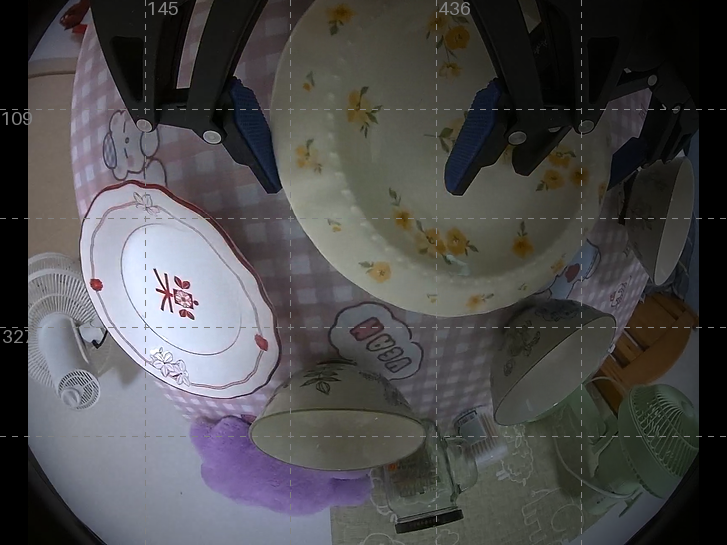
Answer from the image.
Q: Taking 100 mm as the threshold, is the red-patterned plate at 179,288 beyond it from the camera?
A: Yes.
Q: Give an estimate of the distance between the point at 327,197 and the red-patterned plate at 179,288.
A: 133 mm.
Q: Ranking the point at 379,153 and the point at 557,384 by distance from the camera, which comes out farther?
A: The point at 557,384.
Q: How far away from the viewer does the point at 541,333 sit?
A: 136 mm.
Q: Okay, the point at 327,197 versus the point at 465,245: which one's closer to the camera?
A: The point at 327,197.
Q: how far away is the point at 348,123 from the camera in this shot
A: 101 mm.
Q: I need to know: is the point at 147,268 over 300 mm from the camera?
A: No.
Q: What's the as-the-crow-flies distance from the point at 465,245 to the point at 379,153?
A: 71 mm.
